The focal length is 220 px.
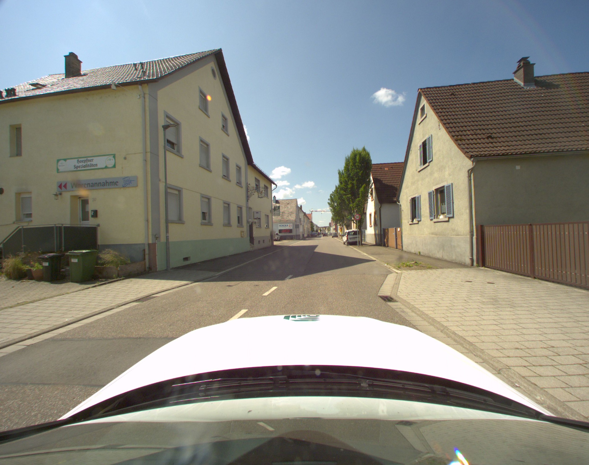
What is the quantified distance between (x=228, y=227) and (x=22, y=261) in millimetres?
9611

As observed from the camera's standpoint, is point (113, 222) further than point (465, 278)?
Yes

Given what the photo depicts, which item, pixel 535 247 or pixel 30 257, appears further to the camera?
pixel 30 257

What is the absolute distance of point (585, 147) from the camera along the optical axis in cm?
791

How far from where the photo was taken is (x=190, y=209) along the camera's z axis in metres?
11.9

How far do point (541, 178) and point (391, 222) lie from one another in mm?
13218

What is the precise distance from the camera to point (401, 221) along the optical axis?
15953 millimetres

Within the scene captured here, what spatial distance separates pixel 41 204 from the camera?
33.0 feet

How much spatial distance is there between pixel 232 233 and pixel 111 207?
7947mm

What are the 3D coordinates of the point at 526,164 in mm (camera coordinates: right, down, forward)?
(8469, -2441, 8181)

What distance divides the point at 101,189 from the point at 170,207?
2.67 meters

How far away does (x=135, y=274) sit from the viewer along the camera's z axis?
8.61 metres

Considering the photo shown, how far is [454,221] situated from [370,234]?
16.8 metres

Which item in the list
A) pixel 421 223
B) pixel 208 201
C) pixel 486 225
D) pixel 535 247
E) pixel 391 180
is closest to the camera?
pixel 535 247

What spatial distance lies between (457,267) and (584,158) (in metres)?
5.98

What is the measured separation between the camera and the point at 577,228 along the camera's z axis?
5146 mm

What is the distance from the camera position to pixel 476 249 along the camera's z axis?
27.4 ft

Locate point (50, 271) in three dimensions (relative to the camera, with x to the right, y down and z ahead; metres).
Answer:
(-8.57, 1.37, 7.61)

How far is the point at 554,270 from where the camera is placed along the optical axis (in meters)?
5.73

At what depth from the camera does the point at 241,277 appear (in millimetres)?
8091

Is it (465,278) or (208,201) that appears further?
(208,201)

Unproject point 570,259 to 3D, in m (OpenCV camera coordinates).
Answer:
(6.53, 0.67, 5.28)

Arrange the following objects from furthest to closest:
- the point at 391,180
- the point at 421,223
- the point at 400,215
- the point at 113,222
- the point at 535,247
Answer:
the point at 391,180
the point at 400,215
the point at 421,223
the point at 113,222
the point at 535,247
